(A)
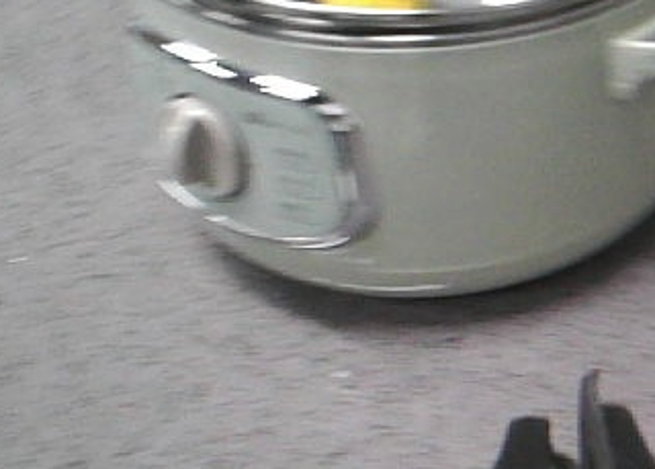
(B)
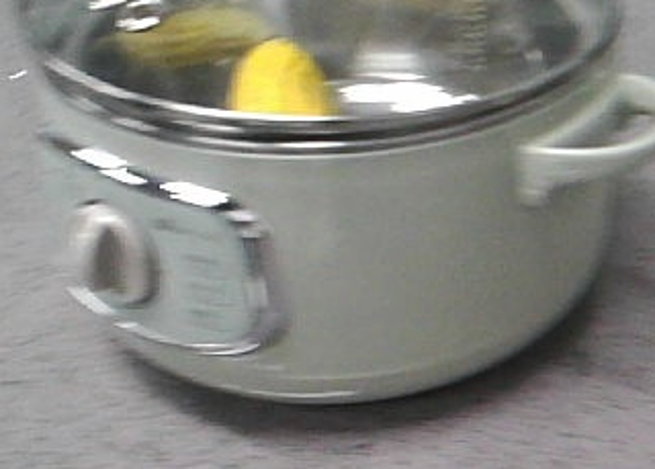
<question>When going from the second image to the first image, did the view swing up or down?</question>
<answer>down</answer>
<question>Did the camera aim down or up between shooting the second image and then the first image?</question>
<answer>down</answer>
